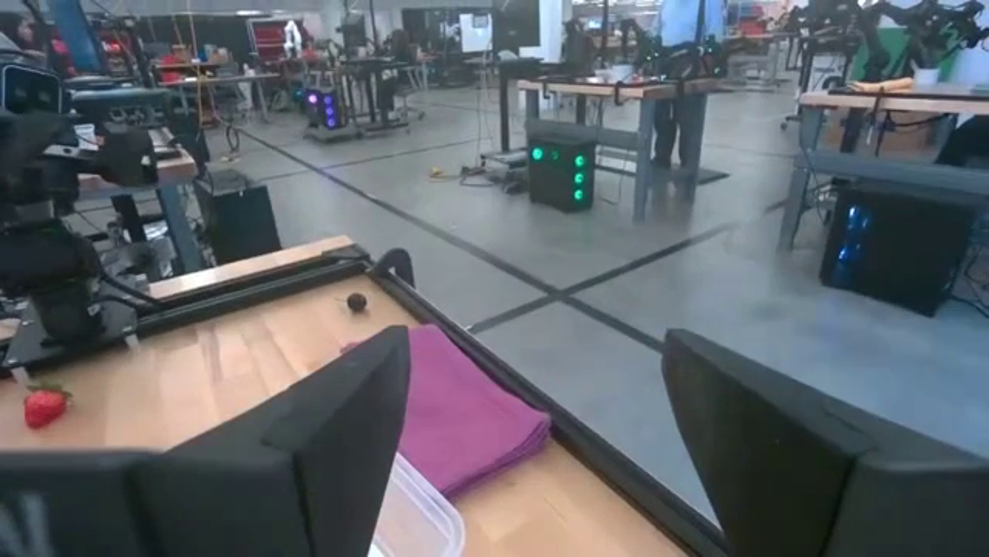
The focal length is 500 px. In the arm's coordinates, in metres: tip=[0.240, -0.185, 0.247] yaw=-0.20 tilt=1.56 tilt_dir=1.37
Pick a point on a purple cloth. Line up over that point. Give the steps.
Purple cloth: at (475, 430)
Going straight down, the gripper lands: below the image
Gap right in the image: about -0.037 m
Gap up in the image: about 0.262 m
Image right, in the arm's axes = (cos(yaw), sin(yaw)) = (cos(-0.20), sin(-0.20)) = (0.980, -0.199)
Image up, in the arm's axes = (-sin(yaw), cos(yaw)) = (0.199, 0.980)
Move = gap right * image right + gap up * image up = -0.037 * (0.980, -0.199) + 0.262 * (0.199, 0.980) = (0.016, 0.264) m
Target = tip + move = (0.240, -0.185) + (0.016, 0.264) = (0.256, 0.079) m
Length of the move = sqrt(0.016^2 + 0.264^2) = 0.264 m
Already lined up (within 0.02 m)? 0.264 >= 0.02, so no
